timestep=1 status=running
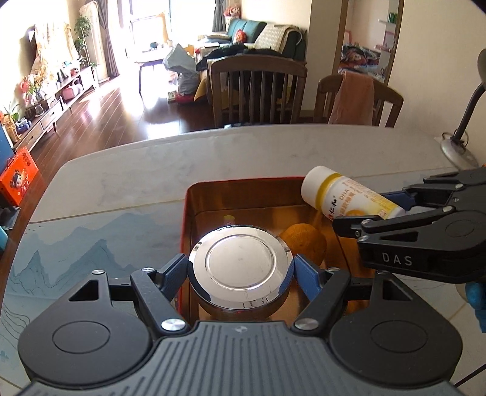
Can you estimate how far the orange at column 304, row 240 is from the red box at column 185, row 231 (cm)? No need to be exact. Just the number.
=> 12
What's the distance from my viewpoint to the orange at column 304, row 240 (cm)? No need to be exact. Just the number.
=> 21
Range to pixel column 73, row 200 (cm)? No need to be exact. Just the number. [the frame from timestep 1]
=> 32
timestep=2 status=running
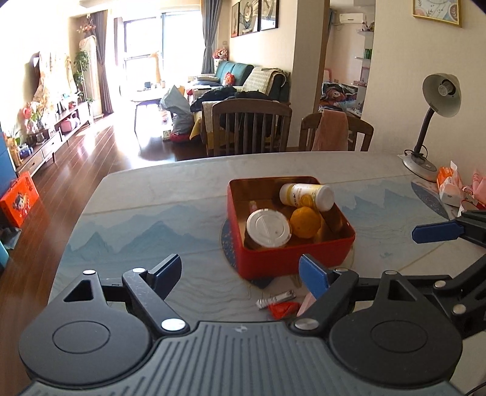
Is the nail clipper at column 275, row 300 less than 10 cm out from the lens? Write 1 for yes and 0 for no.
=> 0
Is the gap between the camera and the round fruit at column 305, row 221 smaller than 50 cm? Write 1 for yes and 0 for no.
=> 1
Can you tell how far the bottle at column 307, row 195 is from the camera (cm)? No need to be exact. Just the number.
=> 38
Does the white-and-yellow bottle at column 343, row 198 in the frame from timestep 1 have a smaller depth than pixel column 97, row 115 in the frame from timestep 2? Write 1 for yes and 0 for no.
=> 1
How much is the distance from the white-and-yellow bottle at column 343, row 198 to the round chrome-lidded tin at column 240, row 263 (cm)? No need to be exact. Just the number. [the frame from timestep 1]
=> 11
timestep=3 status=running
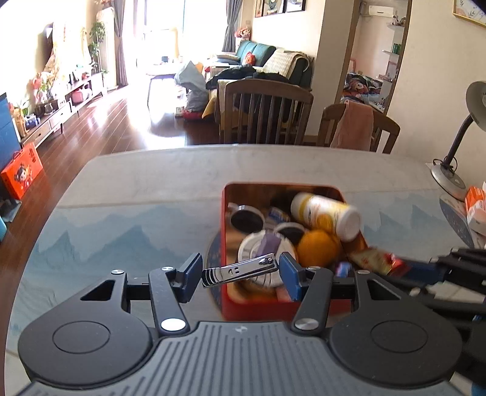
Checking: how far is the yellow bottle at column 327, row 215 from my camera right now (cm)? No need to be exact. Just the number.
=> 27
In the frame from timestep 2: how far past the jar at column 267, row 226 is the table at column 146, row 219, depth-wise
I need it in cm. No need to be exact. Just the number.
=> 6
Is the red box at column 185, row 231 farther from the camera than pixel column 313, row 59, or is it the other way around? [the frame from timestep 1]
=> pixel column 313, row 59
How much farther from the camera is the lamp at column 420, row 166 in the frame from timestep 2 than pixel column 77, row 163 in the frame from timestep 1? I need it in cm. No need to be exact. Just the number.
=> 25
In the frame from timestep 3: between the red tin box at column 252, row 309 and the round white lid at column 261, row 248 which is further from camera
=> round white lid
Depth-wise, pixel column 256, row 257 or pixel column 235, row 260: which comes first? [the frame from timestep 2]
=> pixel column 256, row 257
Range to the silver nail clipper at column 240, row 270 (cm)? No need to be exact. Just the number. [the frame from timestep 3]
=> 15
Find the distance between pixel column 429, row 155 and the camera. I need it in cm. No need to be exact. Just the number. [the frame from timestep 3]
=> 74
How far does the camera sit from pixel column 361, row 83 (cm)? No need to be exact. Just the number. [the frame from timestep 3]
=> 273
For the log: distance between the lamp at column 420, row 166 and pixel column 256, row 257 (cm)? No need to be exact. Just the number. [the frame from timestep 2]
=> 76
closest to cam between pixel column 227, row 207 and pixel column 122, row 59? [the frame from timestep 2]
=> pixel column 227, row 207
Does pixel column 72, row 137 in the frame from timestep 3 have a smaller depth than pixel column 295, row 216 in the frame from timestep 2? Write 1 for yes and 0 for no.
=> 0
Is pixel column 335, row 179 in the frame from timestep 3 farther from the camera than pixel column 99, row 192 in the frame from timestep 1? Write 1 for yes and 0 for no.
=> 1
